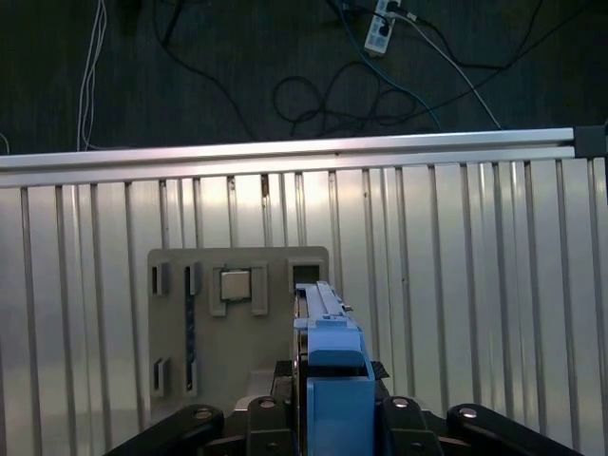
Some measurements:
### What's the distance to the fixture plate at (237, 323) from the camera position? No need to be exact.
431 mm

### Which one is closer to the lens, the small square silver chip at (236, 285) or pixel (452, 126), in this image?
the small square silver chip at (236, 285)

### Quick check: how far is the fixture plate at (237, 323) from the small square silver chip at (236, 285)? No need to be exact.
46 mm

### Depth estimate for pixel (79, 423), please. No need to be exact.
431 mm

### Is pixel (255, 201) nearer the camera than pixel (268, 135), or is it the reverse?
pixel (255, 201)

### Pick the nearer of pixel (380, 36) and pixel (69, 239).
pixel (69, 239)

